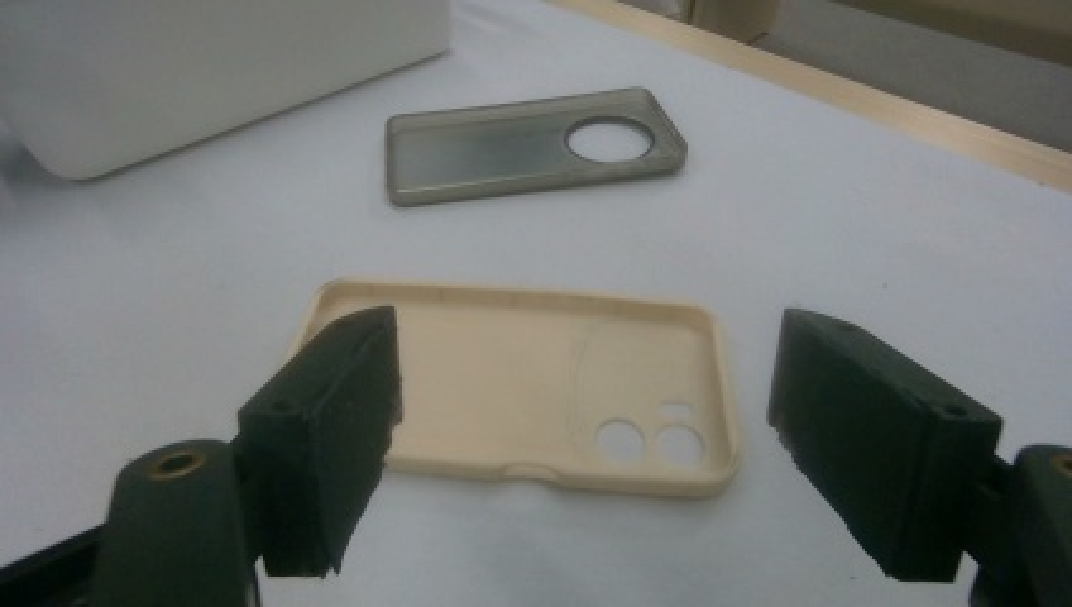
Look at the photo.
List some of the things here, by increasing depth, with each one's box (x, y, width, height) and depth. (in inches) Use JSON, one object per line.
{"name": "beige phone case", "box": [296, 281, 442, 215], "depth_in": 8.2}
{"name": "white plastic box", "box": [0, 0, 450, 180], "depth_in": 10.6}
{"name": "gray translucent phone case", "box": [387, 89, 301, 118], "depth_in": 12.3}

